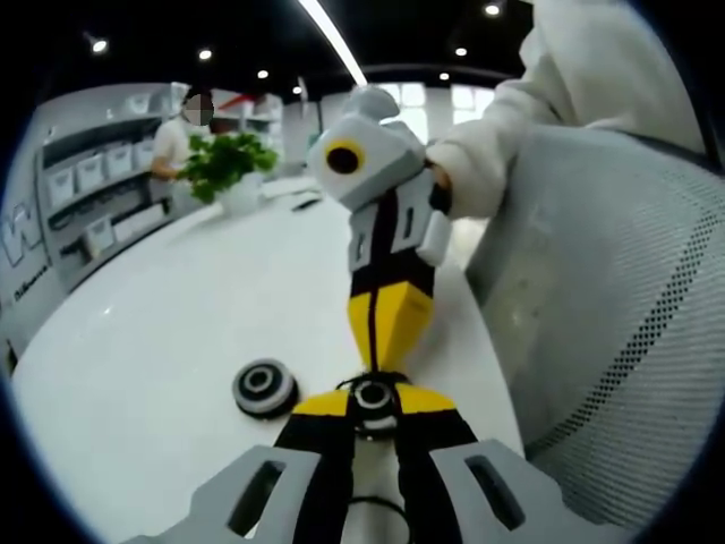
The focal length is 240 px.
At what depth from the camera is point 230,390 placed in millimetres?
142

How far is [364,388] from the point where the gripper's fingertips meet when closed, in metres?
0.010

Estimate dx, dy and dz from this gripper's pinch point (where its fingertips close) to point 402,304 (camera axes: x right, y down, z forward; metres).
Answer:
(0.014, -0.045, 0.007)

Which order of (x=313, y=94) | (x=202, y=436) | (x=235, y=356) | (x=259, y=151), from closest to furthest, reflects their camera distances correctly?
(x=202, y=436) < (x=235, y=356) < (x=259, y=151) < (x=313, y=94)

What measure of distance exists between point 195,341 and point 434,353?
21.8 cm

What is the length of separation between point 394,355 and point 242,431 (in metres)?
0.108

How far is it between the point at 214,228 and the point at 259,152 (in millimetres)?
279

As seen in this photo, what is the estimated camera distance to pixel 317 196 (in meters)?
0.748

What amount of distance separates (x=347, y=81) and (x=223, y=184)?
5.034m

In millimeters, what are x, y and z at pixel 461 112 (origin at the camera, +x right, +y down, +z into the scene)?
(1922, -3395, 3873)

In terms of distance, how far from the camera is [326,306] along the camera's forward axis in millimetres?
228

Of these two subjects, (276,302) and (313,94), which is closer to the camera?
(276,302)

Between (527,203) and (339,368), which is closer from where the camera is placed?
(339,368)

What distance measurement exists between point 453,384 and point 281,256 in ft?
0.964

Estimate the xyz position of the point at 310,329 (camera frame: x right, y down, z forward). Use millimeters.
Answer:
(-49, 44, 200)

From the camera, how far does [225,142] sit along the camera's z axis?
578 mm

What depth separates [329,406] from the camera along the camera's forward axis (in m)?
0.088

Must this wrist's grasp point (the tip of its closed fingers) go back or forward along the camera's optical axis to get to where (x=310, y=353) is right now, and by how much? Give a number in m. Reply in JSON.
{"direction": "forward", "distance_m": 0.060}

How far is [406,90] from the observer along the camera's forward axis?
150.76 inches

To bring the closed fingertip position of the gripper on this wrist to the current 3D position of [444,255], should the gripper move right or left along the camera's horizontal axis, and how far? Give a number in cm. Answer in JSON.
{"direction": "right", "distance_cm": 4.1}

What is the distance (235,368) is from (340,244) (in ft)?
0.805

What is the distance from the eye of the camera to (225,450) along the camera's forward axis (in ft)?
0.326

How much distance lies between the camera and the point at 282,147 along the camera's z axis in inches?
158.01

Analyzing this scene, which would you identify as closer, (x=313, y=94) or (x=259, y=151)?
(x=259, y=151)

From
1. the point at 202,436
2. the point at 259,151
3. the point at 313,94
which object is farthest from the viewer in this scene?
the point at 313,94

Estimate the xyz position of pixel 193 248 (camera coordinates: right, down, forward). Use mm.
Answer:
(-404, -66, 449)

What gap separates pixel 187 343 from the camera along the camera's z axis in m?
0.183
